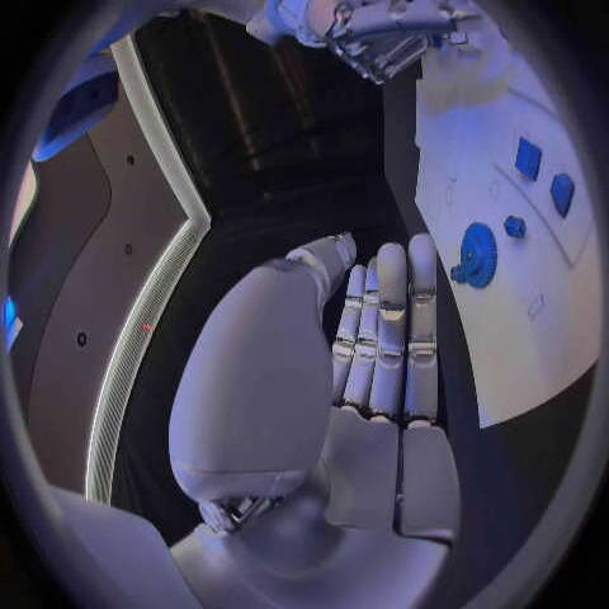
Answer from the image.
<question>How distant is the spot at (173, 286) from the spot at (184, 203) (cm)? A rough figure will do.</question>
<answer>About 73 centimetres.</answer>
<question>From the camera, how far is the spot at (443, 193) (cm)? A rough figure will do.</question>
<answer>Somewhere near 20 centimetres.</answer>
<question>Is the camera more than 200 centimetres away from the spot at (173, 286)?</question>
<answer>No</answer>
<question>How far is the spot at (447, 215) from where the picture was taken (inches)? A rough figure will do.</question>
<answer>Approximately 8 inches.</answer>
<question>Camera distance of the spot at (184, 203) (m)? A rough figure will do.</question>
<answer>I'd estimate 1.41 metres.</answer>
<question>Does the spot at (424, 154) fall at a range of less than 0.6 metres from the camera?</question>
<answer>Yes</answer>
